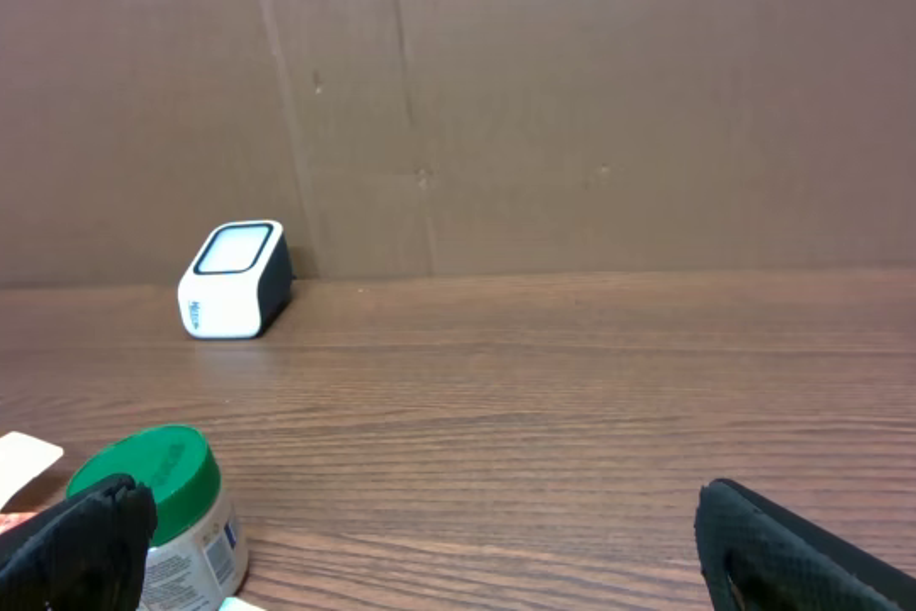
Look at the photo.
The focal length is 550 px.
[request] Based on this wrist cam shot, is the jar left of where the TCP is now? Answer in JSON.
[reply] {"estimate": true}
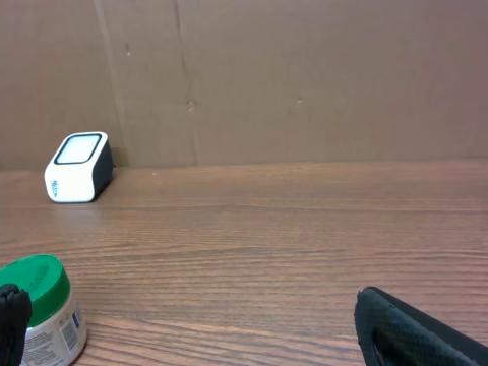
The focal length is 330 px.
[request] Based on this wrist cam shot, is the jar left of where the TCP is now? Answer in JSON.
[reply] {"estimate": true}
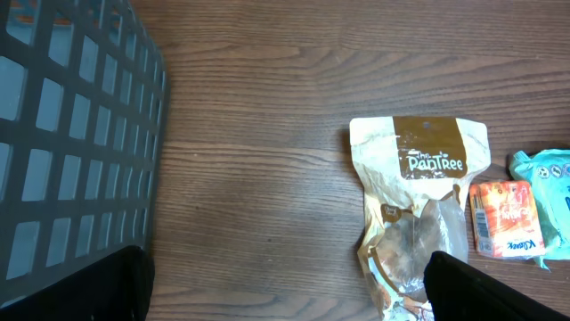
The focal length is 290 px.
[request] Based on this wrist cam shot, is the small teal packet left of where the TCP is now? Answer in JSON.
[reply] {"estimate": false}
